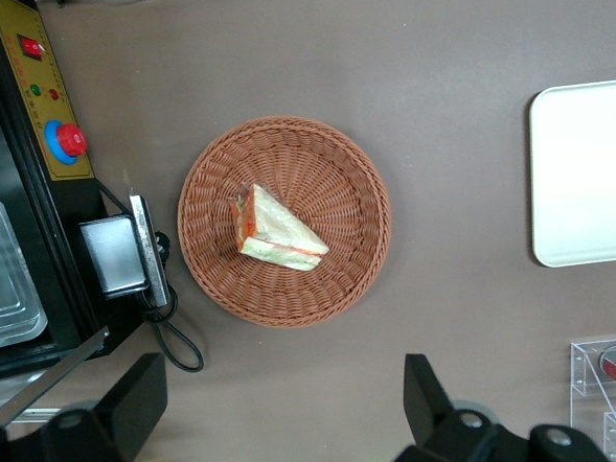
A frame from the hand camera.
[request] At which pixel can you see the sandwich, and how far away, in cm?
[reply] (279,231), 50.9 centimeters
[request] Give a pixel on any tray, and its distance along the optical axis in cm.
[reply] (593,172), 58.5 centimeters
[request] Estimate depth: the spot at (286,320). Use cm. Leave out the unit.
[reply] 58.4
[request] What's the range from the camera to the spot at (343,241)? Use cm. Leave out the unit.
[reply] 60.1
